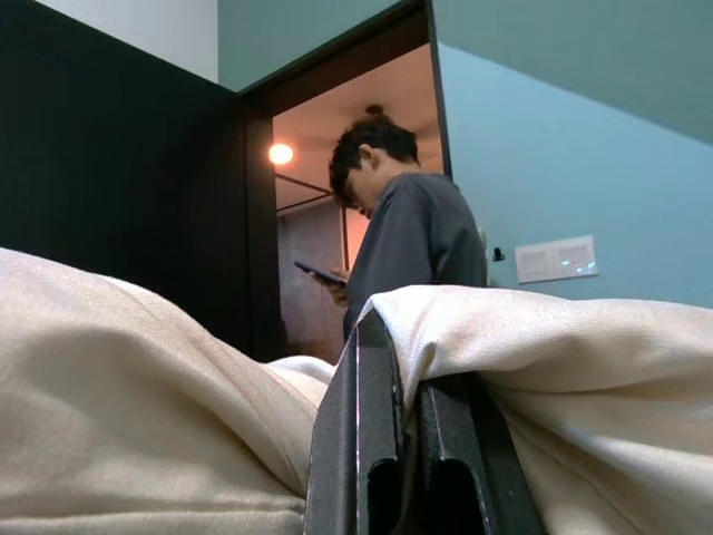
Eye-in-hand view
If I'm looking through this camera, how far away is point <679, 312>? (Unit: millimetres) 82 millimeters
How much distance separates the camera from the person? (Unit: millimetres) 901 millimeters
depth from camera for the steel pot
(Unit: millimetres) No steel pot in this image
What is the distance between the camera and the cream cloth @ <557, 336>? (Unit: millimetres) 75 millimeters
